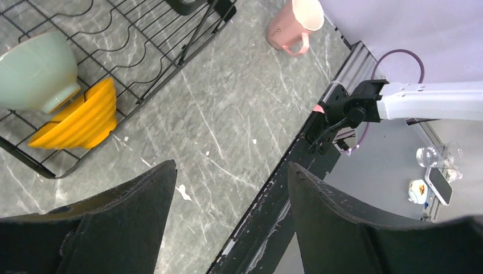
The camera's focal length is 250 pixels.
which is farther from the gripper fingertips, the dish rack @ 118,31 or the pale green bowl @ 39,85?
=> the dish rack
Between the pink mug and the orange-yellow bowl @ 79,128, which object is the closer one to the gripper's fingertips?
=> the orange-yellow bowl
